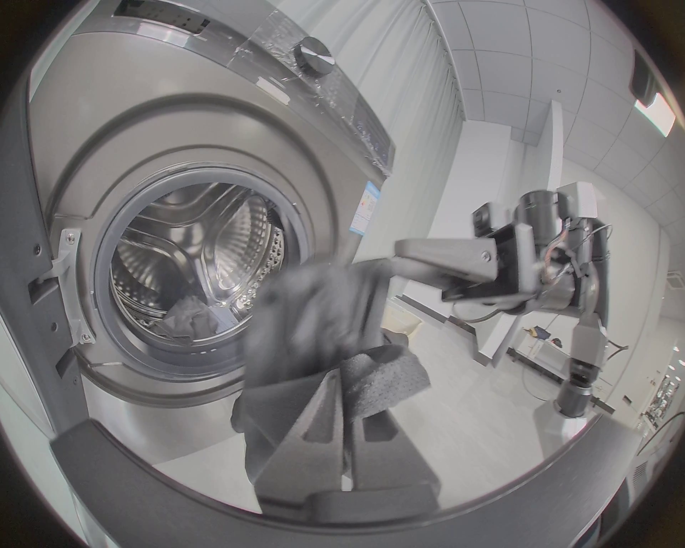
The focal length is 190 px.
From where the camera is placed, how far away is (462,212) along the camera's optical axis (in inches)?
82.08

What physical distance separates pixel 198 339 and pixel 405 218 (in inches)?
69.43

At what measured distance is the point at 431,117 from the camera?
50.60 inches

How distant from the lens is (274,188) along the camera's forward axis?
225 mm

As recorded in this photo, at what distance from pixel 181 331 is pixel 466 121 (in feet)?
11.558

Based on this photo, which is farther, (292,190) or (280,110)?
(292,190)

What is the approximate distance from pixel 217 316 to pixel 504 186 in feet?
9.932

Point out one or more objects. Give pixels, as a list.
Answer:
- cloth [313, 313]

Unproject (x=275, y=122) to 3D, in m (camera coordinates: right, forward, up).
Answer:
(-0.081, 0.178, 0.182)

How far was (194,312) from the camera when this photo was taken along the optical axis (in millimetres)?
337

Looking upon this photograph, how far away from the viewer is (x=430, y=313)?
91.24 inches

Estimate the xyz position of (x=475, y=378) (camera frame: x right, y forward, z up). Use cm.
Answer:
(101.8, 110.4, -81.1)

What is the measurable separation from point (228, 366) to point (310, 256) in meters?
0.257

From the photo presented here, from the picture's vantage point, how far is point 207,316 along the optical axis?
1.206 ft

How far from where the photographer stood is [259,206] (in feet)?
1.738

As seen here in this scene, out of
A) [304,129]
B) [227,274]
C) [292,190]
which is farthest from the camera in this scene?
[227,274]

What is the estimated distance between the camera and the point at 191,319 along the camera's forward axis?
0.306 metres

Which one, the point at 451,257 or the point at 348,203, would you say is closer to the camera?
the point at 451,257
